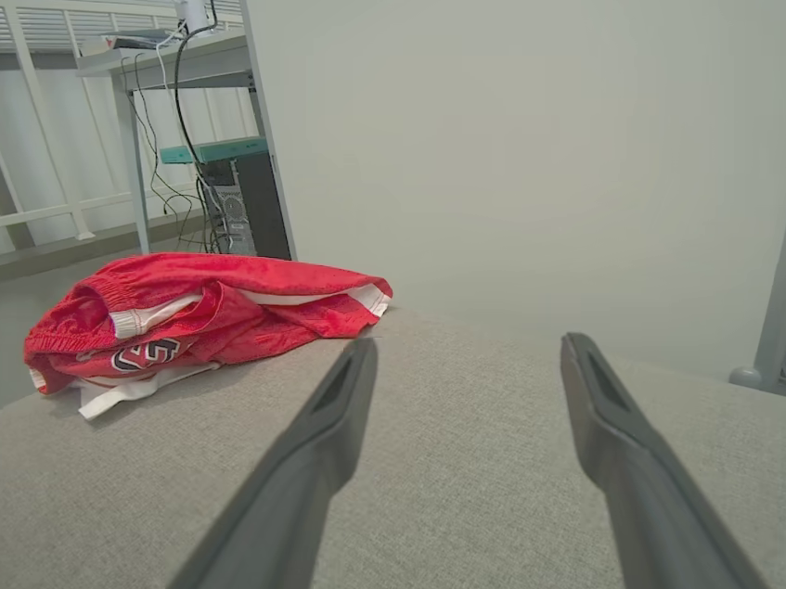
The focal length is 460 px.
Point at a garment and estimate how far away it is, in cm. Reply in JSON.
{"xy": [175, 313], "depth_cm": 36.5}
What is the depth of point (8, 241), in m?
1.670
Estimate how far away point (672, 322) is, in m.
0.652
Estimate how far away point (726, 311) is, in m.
0.607
